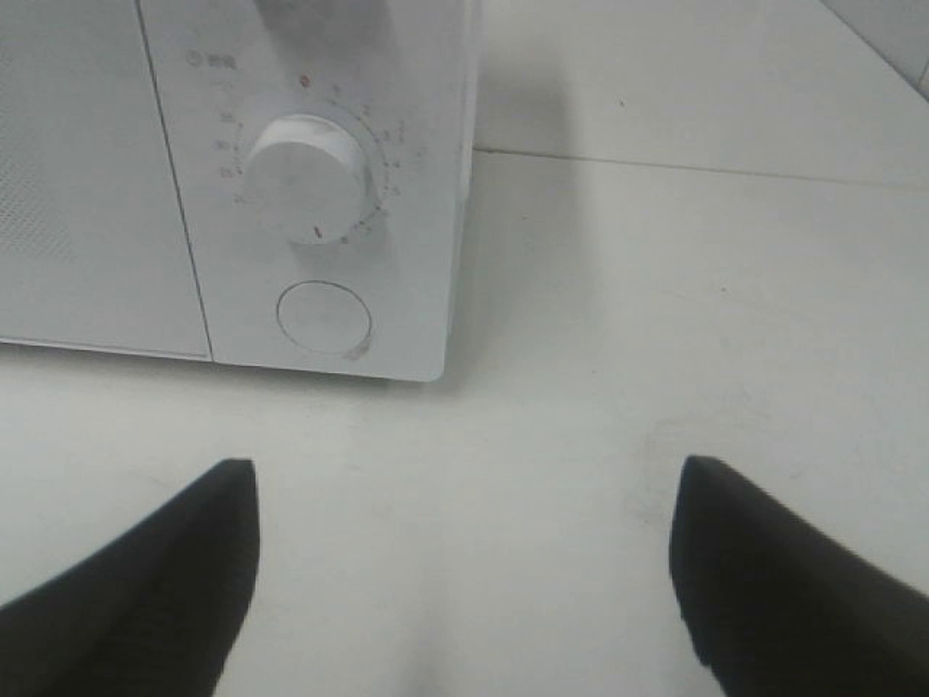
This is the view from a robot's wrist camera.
**Question:** how should the end effector move to reach the microwave at (x=234, y=174), relative to itself
**Answer:** Left by 2.9 inches, then up by 1.2 inches, then forward by 5.5 inches

**Question:** The round button at (x=324, y=318), left or right of the fingertips, and how much?
**Answer:** Left by 2.0 inches

**Question:** Looking down the gripper's axis, how far ahead of the tips is the round button at (x=324, y=318)?
**Answer:** 6.2 inches

